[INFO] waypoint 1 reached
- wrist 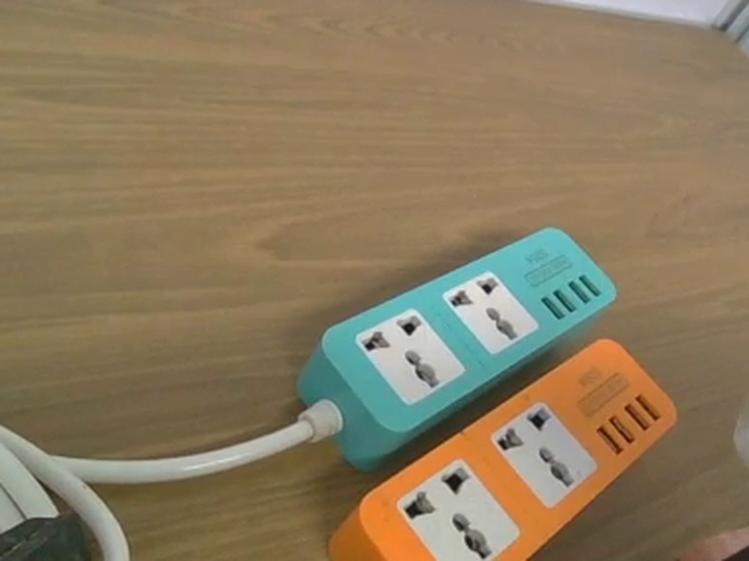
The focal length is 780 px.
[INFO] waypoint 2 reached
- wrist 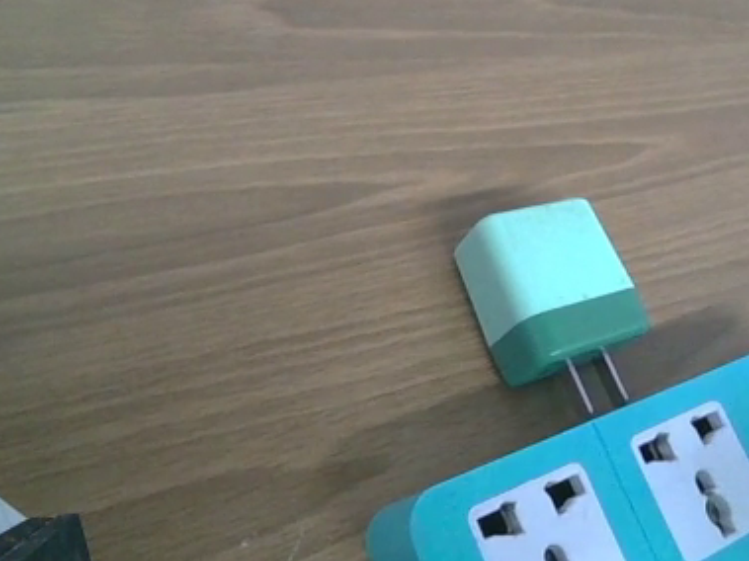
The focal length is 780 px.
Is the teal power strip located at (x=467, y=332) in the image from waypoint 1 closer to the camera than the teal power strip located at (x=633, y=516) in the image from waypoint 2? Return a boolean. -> false
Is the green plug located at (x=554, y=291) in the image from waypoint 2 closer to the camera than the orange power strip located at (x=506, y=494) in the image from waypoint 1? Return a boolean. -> true
